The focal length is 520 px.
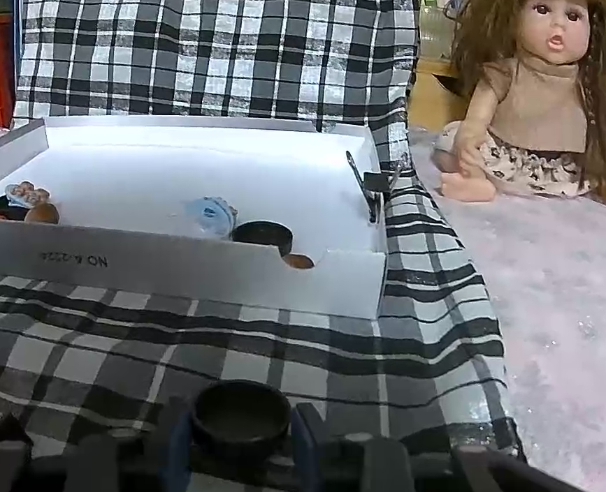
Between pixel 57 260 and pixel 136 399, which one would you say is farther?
pixel 57 260

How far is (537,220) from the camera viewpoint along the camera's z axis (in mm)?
372

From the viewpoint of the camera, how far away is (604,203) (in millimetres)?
413

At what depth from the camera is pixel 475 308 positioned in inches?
9.32

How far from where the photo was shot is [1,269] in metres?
0.25

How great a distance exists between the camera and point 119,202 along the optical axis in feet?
1.13

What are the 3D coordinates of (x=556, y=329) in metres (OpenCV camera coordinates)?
(0.135, 0.041, 0.250)

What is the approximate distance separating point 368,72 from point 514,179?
16.4 centimetres

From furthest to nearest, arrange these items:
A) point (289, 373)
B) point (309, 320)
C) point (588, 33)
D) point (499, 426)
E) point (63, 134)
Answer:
point (63, 134) > point (588, 33) > point (309, 320) > point (289, 373) > point (499, 426)

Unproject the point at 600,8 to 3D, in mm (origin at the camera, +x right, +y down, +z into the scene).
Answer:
(259, -206, 359)

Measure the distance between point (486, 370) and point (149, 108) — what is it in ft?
1.27

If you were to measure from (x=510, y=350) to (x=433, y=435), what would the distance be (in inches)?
3.22

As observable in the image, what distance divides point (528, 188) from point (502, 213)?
0.06m

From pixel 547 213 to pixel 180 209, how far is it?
10.99 inches

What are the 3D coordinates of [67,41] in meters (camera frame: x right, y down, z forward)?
(-0.224, -0.206, 0.445)

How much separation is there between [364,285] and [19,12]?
0.52 meters

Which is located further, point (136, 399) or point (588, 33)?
point (588, 33)

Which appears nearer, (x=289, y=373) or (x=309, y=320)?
(x=289, y=373)

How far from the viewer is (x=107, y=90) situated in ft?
1.51

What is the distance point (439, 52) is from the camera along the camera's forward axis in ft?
1.67

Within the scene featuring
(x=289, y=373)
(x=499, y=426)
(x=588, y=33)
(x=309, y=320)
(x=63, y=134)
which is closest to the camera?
(x=499, y=426)

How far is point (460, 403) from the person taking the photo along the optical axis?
18.2cm

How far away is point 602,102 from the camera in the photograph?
0.40m
